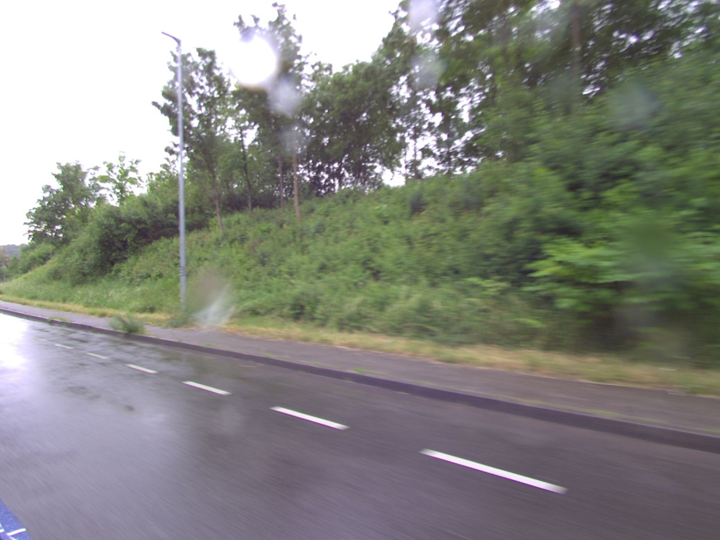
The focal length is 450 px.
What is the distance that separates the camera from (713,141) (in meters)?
7.31

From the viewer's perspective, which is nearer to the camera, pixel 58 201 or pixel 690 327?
pixel 690 327

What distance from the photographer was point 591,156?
8.46 m

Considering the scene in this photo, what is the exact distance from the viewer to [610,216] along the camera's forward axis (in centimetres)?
771

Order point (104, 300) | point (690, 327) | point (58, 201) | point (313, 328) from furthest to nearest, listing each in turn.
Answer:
1. point (58, 201)
2. point (104, 300)
3. point (313, 328)
4. point (690, 327)

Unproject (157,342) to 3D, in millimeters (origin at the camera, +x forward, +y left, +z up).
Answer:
(9992, 4605, -1608)

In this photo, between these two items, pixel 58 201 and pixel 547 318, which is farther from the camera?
pixel 58 201

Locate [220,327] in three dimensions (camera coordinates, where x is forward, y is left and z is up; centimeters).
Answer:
(1181, 371, -149)

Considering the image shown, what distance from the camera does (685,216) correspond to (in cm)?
726

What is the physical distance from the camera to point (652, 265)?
632cm

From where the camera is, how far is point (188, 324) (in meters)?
12.8

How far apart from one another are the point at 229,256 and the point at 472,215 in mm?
9501

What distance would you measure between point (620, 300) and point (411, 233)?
6.68 meters

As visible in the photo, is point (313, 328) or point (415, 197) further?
point (415, 197)

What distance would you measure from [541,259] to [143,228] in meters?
22.8

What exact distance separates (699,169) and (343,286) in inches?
287

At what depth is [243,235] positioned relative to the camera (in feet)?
62.8

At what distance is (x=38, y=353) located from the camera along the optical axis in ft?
29.9

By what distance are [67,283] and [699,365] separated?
30.7 meters

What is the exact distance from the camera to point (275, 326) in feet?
36.0

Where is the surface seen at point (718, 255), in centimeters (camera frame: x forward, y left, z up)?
(590, -450, 18)

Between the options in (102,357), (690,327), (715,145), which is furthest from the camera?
(102,357)

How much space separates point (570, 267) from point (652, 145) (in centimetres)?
234
